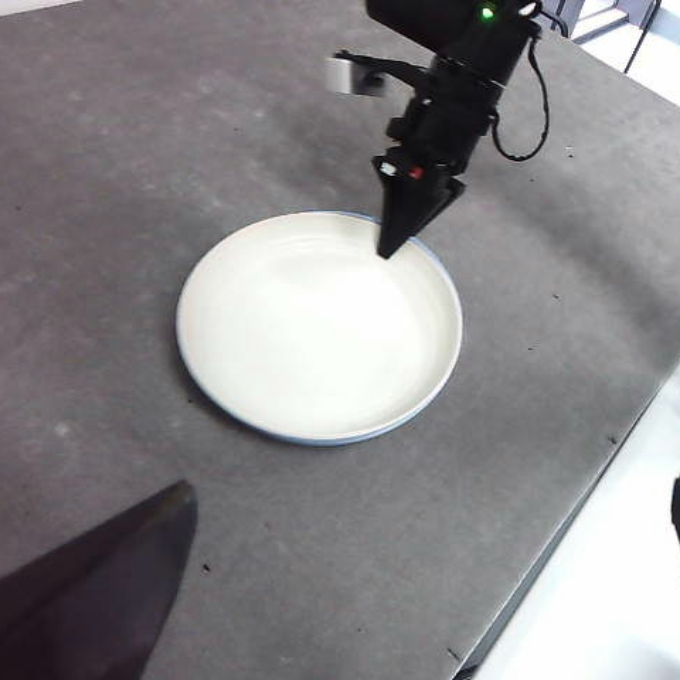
Sideways, where's the white plate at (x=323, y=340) compared to the fingertips?
a. left 0.092 meters
b. right 0.092 meters
a.
In this picture, how far from the camera is the white plate?
a. 0.515 meters
b. 0.255 meters
a.
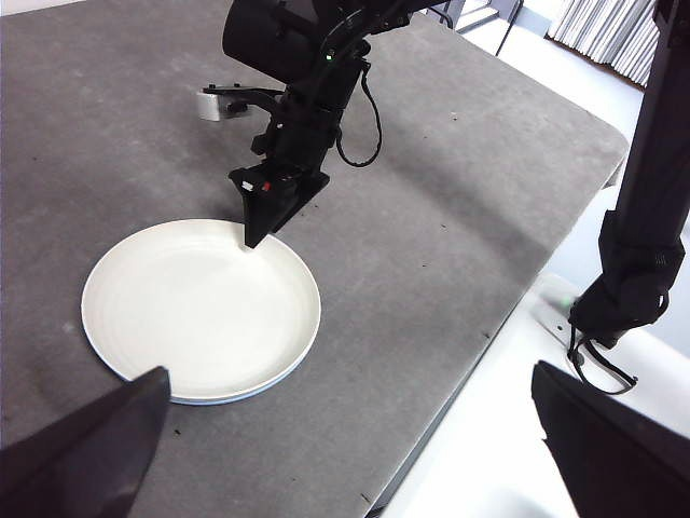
Sideways, where's the white plate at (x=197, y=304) compared to the fingertips?
a. left 0.150 meters
b. right 0.150 meters
a.
In this picture, how far from the camera is the white plate?
a. 0.469 meters
b. 1.532 meters
c. 0.260 meters
d. 0.848 meters
a.
